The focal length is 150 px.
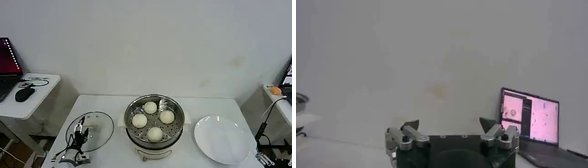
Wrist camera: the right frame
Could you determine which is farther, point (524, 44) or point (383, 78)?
point (524, 44)

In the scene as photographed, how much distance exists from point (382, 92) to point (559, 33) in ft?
3.222

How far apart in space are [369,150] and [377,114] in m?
0.152

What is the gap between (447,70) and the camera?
2.347 feet

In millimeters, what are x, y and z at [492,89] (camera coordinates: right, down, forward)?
(250, 18, 754)

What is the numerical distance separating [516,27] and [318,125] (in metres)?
1.053

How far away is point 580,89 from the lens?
2.745ft

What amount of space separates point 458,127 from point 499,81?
1.026ft

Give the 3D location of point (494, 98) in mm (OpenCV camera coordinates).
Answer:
(263, 64, 757)

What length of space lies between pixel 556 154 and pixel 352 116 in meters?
0.882

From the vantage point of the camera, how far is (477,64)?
2.425 feet

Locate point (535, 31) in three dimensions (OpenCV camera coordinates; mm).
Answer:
(495, -292, 789)

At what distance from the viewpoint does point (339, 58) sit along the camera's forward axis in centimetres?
64.5

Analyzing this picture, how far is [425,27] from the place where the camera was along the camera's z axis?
27.49 inches

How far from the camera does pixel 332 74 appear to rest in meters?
0.642

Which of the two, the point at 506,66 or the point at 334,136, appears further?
the point at 506,66

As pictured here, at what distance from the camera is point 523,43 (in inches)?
30.72

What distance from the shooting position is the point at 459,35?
0.723 metres

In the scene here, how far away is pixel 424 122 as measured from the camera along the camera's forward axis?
0.700 m

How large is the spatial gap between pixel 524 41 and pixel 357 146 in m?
0.954
